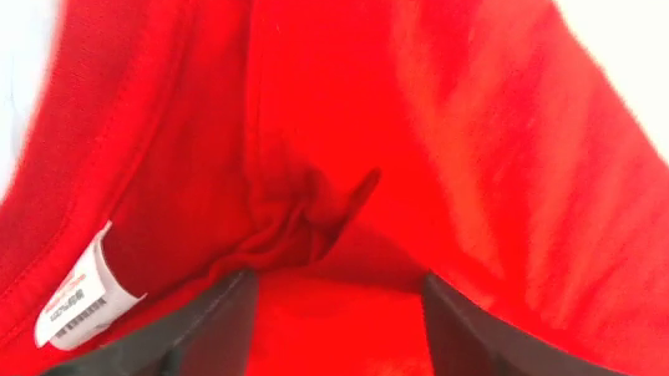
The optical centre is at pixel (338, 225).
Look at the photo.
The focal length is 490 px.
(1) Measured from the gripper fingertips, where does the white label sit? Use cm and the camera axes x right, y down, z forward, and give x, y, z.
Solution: (-6.5, 0.2, -2.1)
